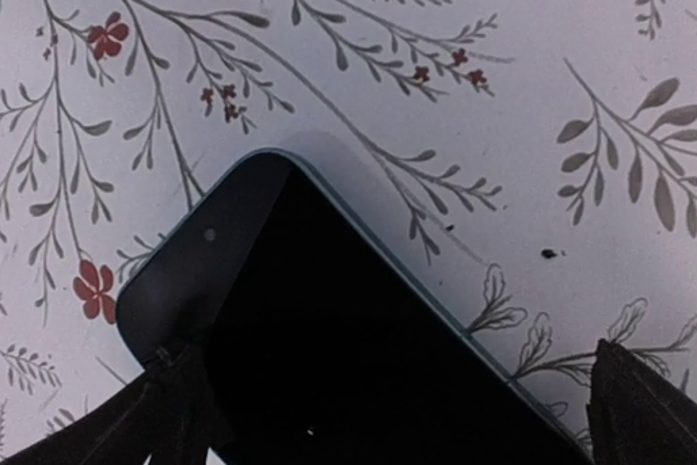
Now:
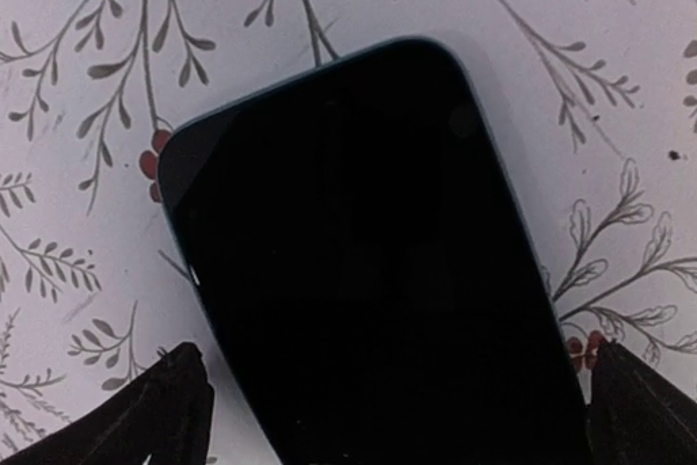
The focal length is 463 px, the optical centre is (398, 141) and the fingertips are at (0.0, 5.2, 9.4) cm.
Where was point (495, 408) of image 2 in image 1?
out of view
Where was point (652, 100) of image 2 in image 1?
[518, 199]
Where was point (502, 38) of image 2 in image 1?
[346, 160]
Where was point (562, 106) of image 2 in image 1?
[411, 220]
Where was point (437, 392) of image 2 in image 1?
out of view
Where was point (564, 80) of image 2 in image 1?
[413, 193]
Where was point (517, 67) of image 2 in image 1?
[362, 187]
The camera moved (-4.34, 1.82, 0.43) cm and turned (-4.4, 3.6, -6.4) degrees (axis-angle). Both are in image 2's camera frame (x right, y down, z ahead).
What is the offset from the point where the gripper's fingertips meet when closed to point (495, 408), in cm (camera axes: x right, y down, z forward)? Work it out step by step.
In image 1: out of view, so can't triangulate
Depth by eye ≈ 9.6 cm
Right of the camera ≈ 2.3 cm
Down from the camera ≈ 6.3 cm
Offset = (right, down, depth) − fingertips = (2.3, 6.3, 9.6) − (0.0, 5.2, 9.4) = (2.3, 1.1, 0.2) cm
Is that point where the fingertips would close? maybe
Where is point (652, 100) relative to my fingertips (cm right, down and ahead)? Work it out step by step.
In image 1: (518, 199)
Lens distortion: too large to triangulate
Depth by eye ≈ 10.4 cm
Right of the camera ≈ 6.4 cm
Down from the camera ≈ -1.0 cm
Offset = (right, down, depth) − fingertips = (6.4, -1.0, 10.4) − (0.0, 5.2, 9.4) = (6.4, -6.2, 1.0) cm
Is that point where the fingertips would close? no
